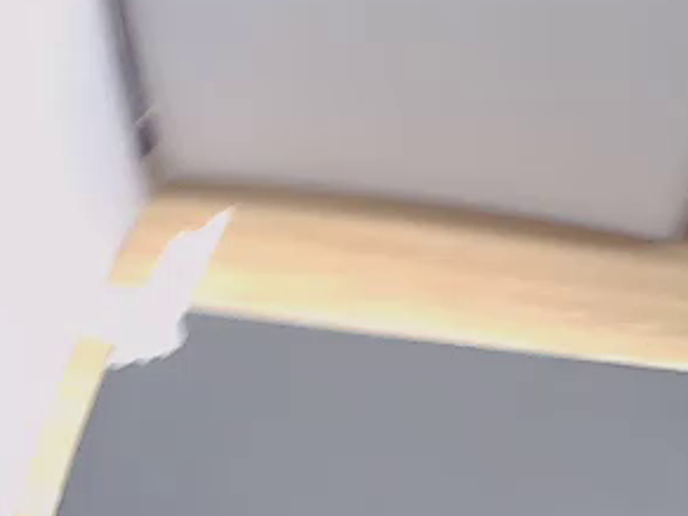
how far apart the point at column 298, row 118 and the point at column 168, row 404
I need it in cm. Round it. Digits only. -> 18
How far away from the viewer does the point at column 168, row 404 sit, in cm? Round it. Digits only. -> 35
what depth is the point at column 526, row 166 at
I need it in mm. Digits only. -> 373
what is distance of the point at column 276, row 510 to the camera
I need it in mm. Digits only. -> 301
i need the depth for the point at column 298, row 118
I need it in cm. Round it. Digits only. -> 39
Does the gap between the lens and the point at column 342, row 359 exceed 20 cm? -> Yep
